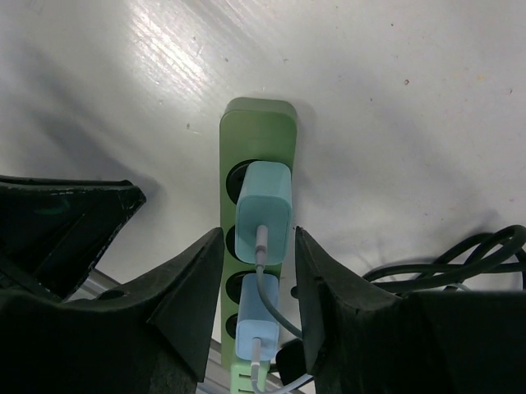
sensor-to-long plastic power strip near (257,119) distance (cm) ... 18.3
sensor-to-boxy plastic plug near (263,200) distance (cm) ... 15.4
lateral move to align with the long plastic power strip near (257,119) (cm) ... 0.2 left
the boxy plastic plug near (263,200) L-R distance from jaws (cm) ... 0.2 right
